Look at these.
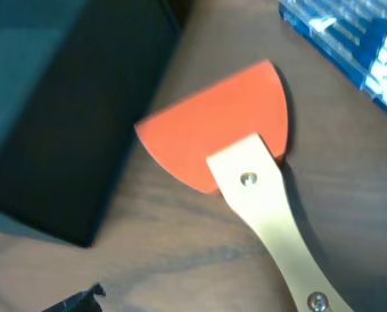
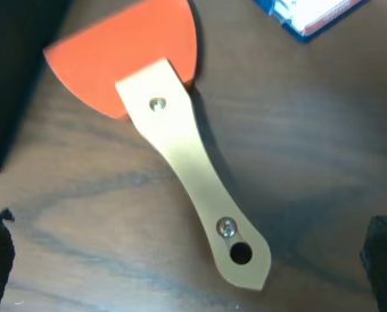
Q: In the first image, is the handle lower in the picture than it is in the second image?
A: yes
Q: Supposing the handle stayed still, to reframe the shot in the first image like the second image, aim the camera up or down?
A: down
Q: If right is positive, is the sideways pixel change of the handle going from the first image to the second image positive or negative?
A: negative
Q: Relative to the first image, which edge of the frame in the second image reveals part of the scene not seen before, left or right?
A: right
